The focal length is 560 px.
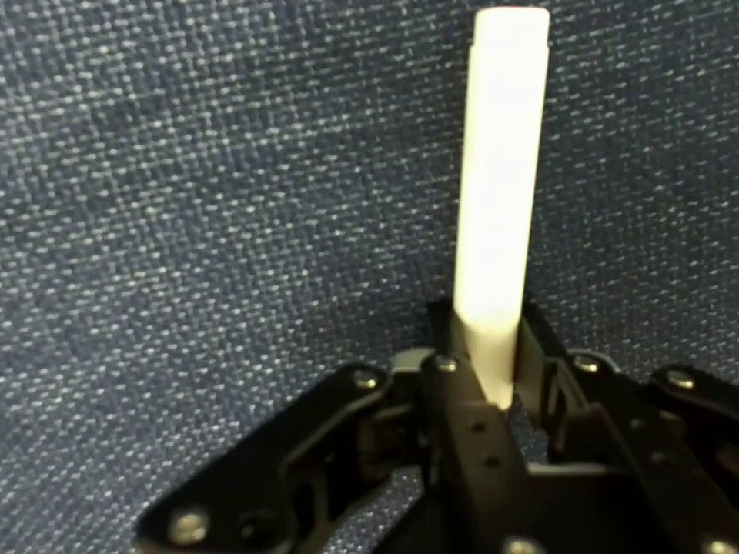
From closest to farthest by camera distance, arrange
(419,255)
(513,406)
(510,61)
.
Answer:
(510,61) < (419,255) < (513,406)

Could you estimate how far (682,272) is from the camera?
0.558ft

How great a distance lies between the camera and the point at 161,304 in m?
0.159

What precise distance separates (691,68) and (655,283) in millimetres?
61

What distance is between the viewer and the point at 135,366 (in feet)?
0.542

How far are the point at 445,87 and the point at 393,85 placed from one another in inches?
0.53

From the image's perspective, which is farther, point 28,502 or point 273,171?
point 28,502

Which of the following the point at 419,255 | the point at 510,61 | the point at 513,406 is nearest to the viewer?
the point at 510,61

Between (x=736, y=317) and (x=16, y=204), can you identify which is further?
(x=736, y=317)

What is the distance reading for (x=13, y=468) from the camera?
174 mm

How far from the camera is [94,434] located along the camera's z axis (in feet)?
0.564

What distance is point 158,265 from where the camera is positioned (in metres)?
0.155

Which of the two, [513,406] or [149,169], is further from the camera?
[513,406]

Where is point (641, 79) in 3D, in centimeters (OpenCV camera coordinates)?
(7.2, -5.2, 14.8)

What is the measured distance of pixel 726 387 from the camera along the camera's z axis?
0.116 meters

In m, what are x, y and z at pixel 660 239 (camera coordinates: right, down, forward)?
(0.086, -0.011, 0.165)

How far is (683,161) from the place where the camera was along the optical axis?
0.157 m

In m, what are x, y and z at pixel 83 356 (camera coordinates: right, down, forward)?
(-0.082, 0.023, 0.163)

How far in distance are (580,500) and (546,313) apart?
0.089 m

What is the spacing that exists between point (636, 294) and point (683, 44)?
0.232 ft

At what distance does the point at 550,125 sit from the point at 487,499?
107 mm

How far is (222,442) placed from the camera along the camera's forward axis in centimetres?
17.7

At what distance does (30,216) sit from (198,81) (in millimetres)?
56
